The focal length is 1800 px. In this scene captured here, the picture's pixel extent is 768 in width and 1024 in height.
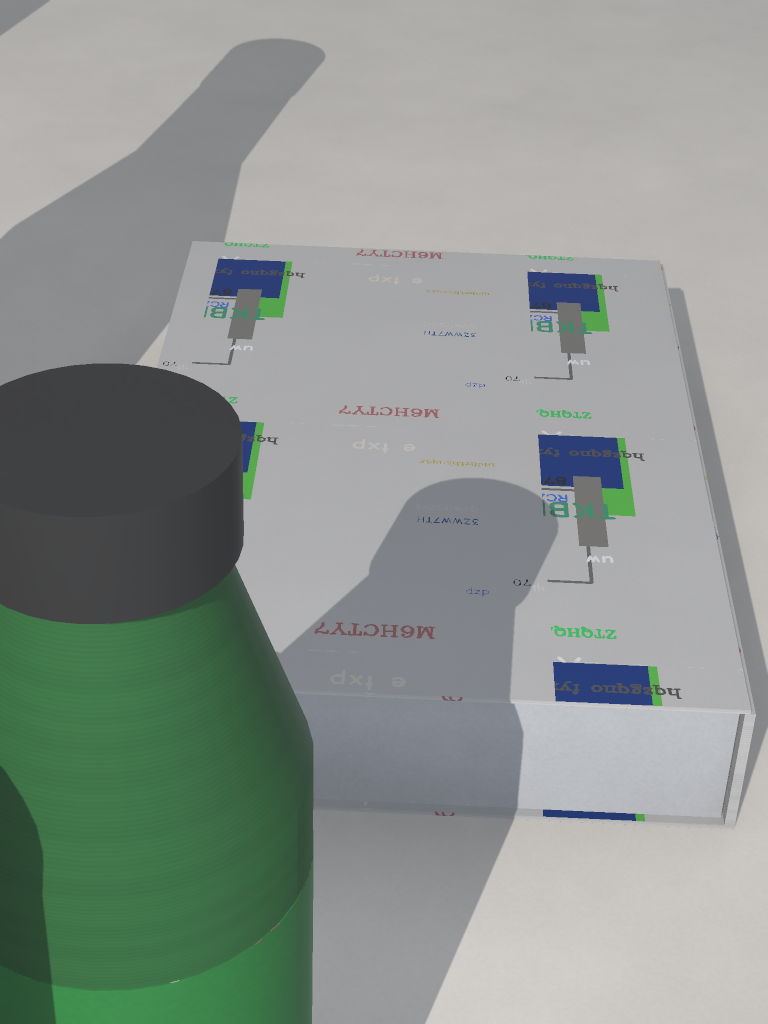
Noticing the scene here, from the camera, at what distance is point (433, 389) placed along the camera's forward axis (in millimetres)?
421

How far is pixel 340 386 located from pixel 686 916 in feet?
0.506

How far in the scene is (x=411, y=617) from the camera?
1.144 feet

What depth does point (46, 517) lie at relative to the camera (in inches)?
6.82

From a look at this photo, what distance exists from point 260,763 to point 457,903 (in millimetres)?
140

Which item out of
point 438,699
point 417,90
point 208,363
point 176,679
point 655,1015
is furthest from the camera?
point 417,90

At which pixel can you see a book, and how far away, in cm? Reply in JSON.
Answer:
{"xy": [478, 528], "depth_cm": 37.5}

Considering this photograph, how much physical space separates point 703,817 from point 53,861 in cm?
18.5

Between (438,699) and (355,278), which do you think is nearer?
(438,699)

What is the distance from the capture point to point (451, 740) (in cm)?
33.8

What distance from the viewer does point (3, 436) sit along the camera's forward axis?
0.605 ft

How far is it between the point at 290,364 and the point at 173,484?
0.831 feet

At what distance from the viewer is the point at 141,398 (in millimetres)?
192

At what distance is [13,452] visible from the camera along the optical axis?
182 mm

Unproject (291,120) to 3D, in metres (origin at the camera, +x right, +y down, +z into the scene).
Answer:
(-0.033, -0.138, 0.633)

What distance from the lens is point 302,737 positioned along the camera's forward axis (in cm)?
20.8

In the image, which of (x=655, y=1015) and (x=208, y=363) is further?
(x=208, y=363)

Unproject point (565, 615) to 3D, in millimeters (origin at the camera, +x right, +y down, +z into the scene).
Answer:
(35, 20, 351)
